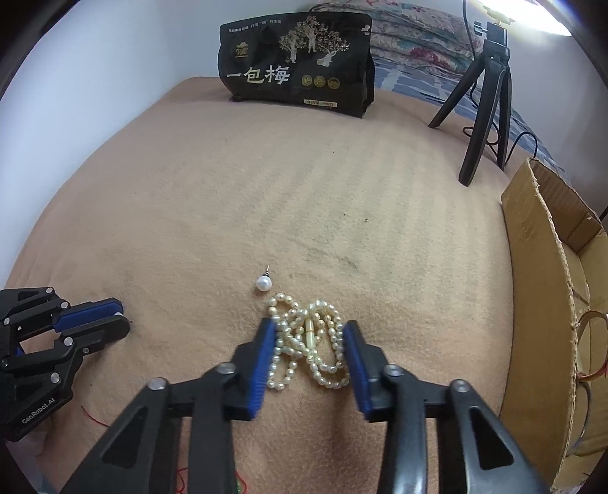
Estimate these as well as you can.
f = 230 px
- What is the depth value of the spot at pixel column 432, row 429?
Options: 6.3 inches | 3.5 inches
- 3.5 inches
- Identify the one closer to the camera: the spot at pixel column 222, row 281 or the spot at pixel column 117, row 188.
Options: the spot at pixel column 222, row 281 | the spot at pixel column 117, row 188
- the spot at pixel column 222, row 281
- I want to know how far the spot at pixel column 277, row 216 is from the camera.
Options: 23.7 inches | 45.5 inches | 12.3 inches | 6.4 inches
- 6.4 inches
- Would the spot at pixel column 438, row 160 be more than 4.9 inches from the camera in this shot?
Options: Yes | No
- Yes
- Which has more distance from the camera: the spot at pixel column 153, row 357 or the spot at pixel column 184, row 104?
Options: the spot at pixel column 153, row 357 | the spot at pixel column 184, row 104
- the spot at pixel column 184, row 104
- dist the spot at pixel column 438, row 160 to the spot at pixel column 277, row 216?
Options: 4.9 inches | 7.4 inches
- 7.4 inches
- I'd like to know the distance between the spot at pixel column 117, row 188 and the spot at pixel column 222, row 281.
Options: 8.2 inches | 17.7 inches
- 8.2 inches
